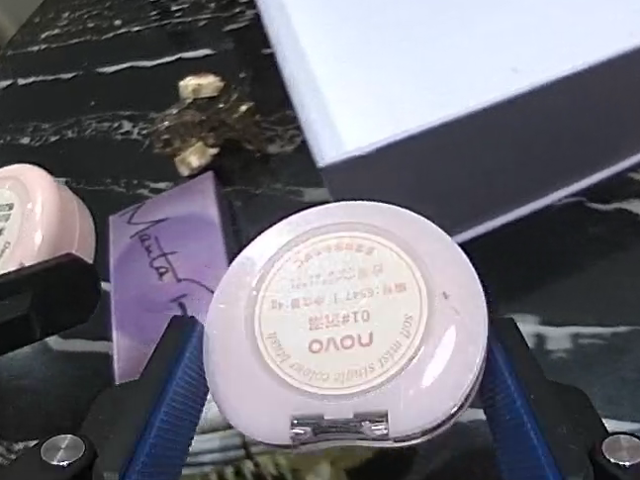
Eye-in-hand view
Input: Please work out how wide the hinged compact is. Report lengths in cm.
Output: 5.6 cm
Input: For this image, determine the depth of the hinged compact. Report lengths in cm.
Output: 11.0 cm
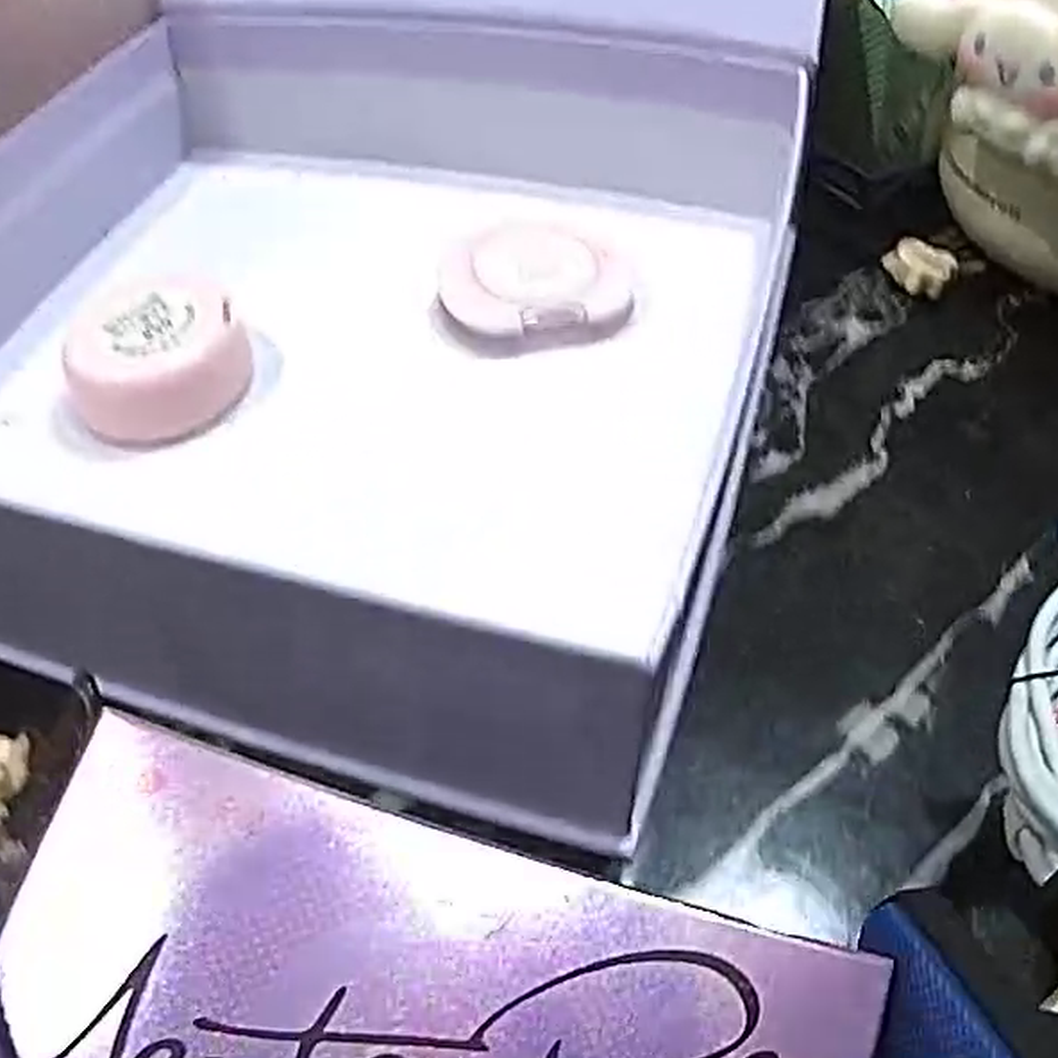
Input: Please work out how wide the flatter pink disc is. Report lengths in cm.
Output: 5.5 cm
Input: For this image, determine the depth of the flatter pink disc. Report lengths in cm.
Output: 29.2 cm
